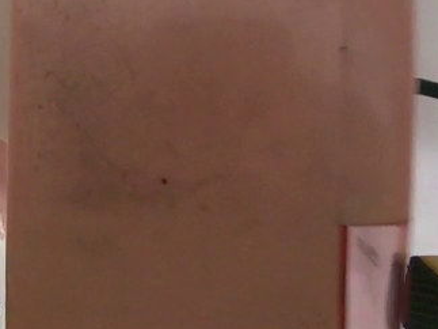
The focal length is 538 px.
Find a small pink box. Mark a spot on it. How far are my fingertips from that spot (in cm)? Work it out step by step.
Where the fingertips would meet: pixel (199, 281), depth ≈ 9.4 cm
Small pink box: pixel (194, 151), depth ≈ 7.8 cm
Forward = object depth − fingertip depth = 7.8 − 9.4 = -1.6 cm
Right of the fingertips ≈ -0.1 cm
Down from the fingertips ≈ -2.5 cm
Distance = √(forward² + right² + down²) = √((-1.6)² + (-0.1)² + (-2.5)²) = 3.0 cm
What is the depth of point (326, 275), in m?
0.079
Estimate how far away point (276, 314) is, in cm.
7.8
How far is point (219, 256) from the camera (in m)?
0.078
